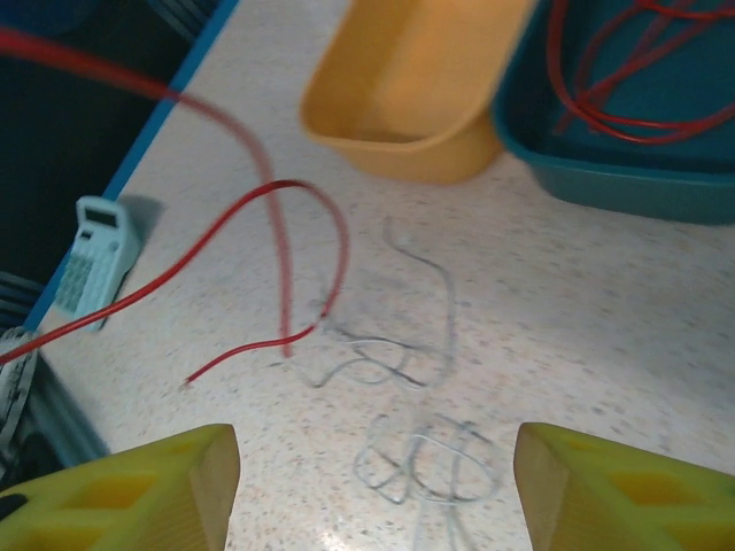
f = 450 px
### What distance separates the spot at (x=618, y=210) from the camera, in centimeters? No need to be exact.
It's roughly 25 cm from the lens.

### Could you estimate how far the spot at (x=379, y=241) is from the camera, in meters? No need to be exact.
Estimated at 0.35 m.

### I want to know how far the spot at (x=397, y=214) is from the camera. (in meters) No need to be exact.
The spot at (x=397, y=214) sits about 0.35 m away.

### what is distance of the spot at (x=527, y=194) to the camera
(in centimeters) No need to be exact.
Its depth is about 30 cm.

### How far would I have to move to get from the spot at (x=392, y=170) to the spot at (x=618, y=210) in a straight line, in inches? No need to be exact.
Just about 6 in.

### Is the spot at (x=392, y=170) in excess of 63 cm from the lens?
no

